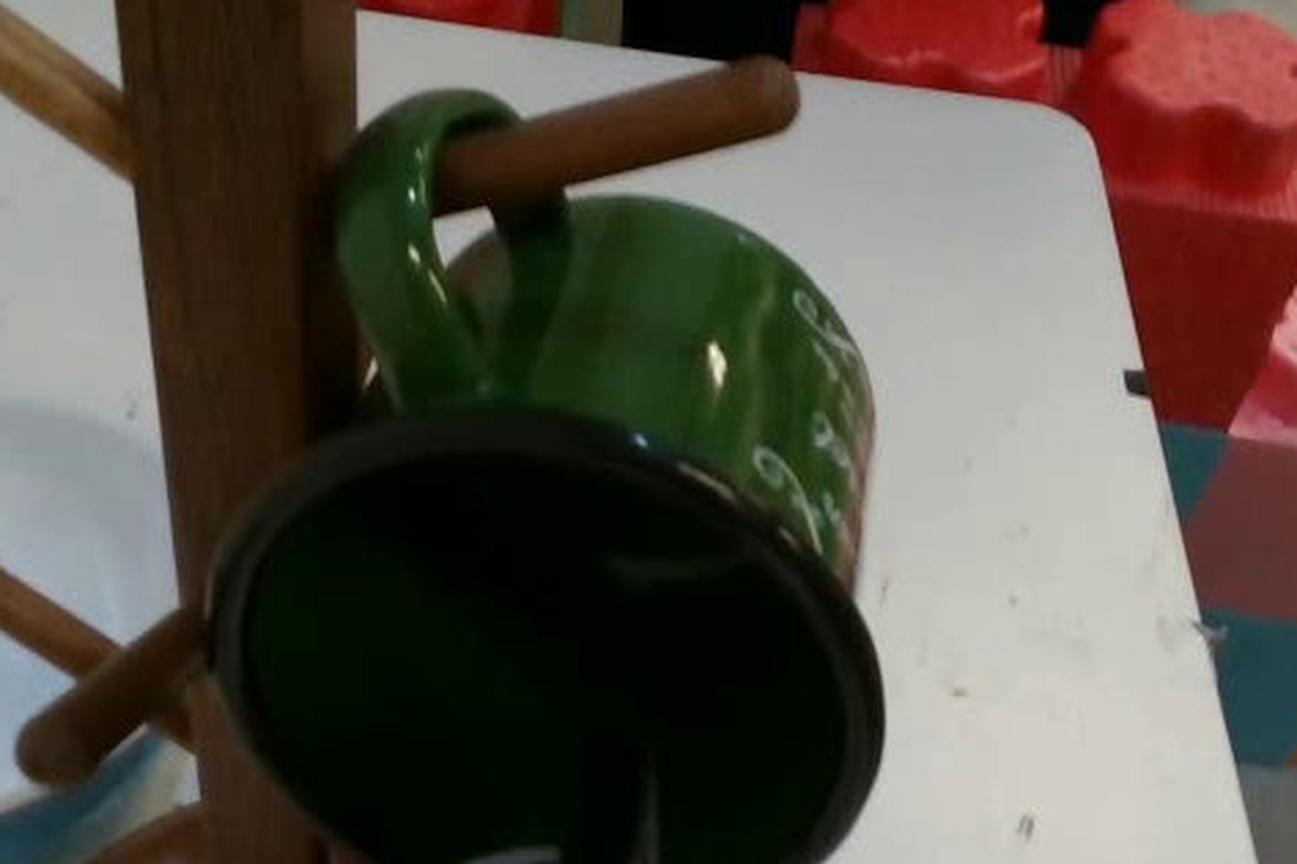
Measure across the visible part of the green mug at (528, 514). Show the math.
True size ≈ 6.9 cm
Edge pixels: (321, 450), (858, 617)
Size in pixels = √((858 - 321)² + (617 - 450)²) = 562 px
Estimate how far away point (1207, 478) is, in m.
1.053
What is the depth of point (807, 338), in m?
0.244
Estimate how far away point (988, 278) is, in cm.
69.4
